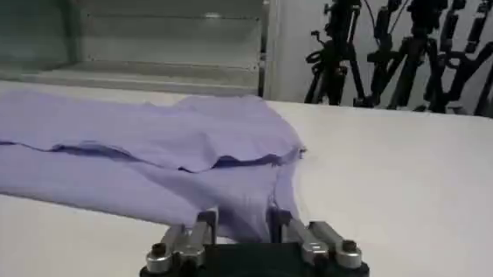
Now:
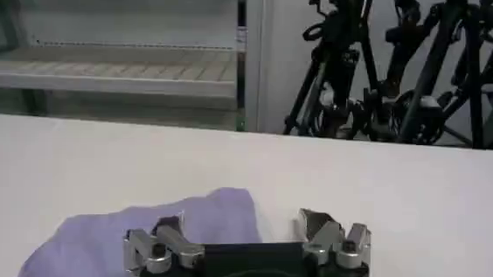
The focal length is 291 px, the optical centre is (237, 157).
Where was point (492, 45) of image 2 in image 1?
[454, 70]
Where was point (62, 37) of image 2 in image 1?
[112, 56]
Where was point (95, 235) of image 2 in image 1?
[200, 125]
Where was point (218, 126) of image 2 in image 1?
hidden
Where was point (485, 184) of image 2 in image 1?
[406, 121]
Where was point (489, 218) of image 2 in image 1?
[402, 130]
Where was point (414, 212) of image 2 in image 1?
[363, 127]
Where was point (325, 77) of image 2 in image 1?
[323, 87]
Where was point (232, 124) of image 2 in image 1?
hidden
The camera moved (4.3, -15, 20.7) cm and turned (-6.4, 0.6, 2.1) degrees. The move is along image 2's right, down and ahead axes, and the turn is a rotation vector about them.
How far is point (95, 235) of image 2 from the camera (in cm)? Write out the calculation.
Same point in image 1: (200, 125)
Lens distortion: small
With the camera's turn undone = (200, 125) rotated by (6.4, -0.6, -2.1) degrees = (194, 93)
Shift in y = 93 - 235 = -142 px
Pixels from centre = 93 - 157 = -64 px
Depth = (focal length · move down - pixels from centre · move ahead) / shift = (291 · (-15) - (-64) · 20.7) / (-142) = (-4365 - (-1324.8)) / (-142) = -3040.2 / (-142) = 21.4 cm
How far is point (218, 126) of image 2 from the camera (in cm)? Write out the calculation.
Same point in image 1: hidden, so can't triangulate
Depth ≈ 114.4 cm
